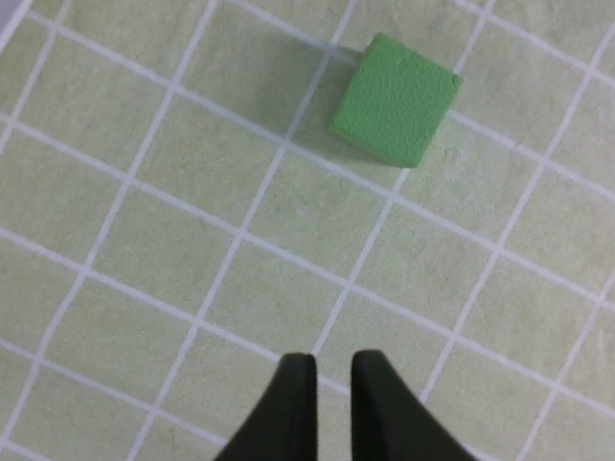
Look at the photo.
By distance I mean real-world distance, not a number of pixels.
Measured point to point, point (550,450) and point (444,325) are 71mm apart.
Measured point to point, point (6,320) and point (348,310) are 139mm apart.
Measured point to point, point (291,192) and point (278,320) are 53mm apart.
